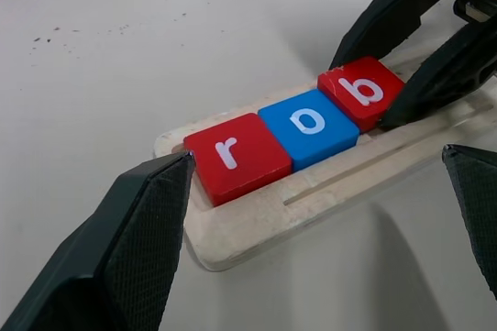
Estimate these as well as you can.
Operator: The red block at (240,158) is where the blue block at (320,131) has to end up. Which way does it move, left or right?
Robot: left
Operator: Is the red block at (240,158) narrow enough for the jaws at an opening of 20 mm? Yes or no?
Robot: no
